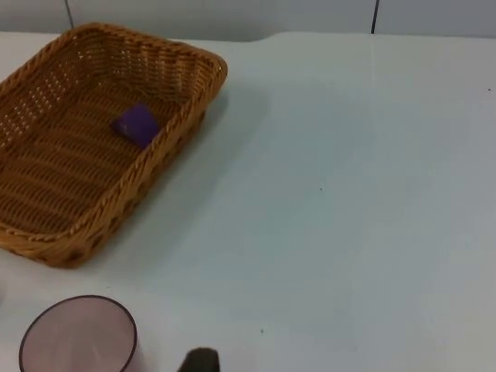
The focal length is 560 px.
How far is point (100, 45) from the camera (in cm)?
64.0
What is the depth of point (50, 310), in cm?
34.6
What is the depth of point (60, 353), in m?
0.367
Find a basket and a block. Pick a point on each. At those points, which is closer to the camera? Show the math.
Basket: pixel (52, 247), depth ≈ 43.3 cm
Block: pixel (137, 124), depth ≈ 57.6 cm
Comparison: 43.3 < 57.6
Answer: basket
